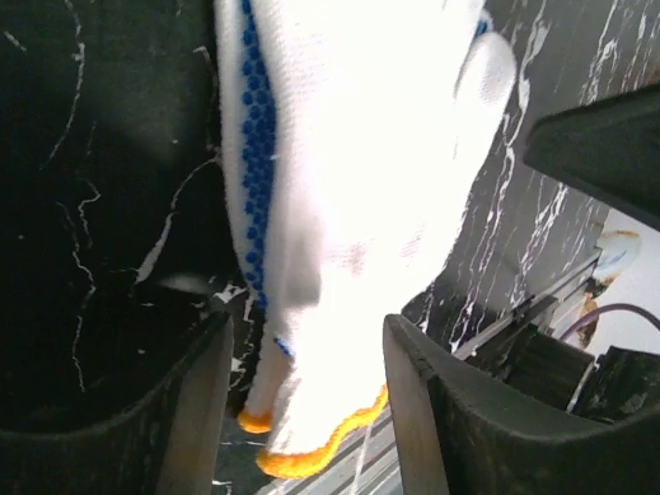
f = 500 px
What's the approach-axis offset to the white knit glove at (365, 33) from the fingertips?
0.05 m
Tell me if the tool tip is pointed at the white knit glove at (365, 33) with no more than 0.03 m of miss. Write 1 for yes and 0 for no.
0
